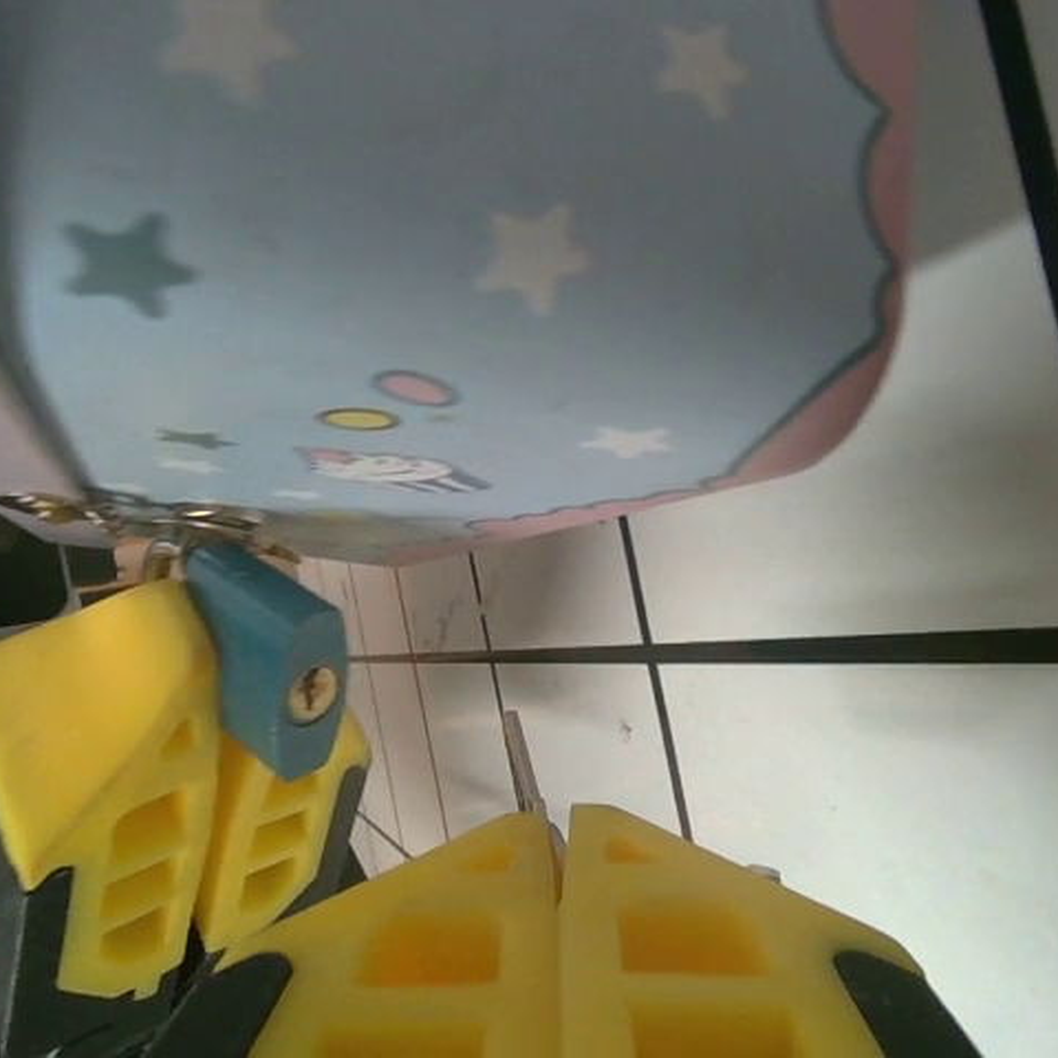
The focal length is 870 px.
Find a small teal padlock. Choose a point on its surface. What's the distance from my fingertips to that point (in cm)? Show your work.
Where the fingertips would meet: pixel (558, 859), depth ≈ 9.3 cm
Small teal padlock: pixel (270, 655), depth ≈ 10.7 cm
Forward = object depth - fingertip depth = 10.7 - 9.3 = 1.4 cm
Right of the fingertips ≈ -3.5 cm
Down from the fingertips ≈ -2.0 cm
Straight-line distance = √(forward² + right² + down²) = √(1.4² + (-3.5)² + (-2.0)²) = 4.3 cm
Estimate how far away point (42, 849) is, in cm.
10.8
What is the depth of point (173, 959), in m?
0.136
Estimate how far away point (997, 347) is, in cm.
9.3
